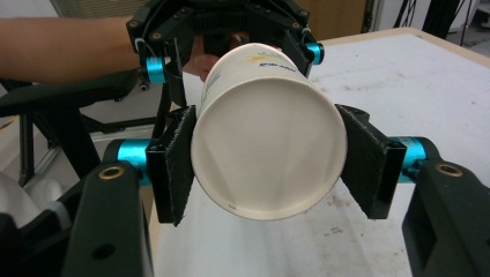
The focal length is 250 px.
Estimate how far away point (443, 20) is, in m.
1.137
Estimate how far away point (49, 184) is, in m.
0.368
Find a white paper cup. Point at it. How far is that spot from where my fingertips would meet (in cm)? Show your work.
Where the fingertips would meet: pixel (264, 152), depth: about 11.2 cm
White paper cup: pixel (269, 147), depth: about 8.9 cm
Ahead = object depth - fingertip depth = 8.9 - 11.2 = -2.3 cm
Right of the fingertips: about 0.0 cm
Down from the fingertips: about -0.3 cm
Total distance = sqrt(ahead^2 + right^2 + down^2) = sqrt((-2.3)^2 + 0.0^2 + (-0.3)^2) = 2.3 cm
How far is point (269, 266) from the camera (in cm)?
20.2
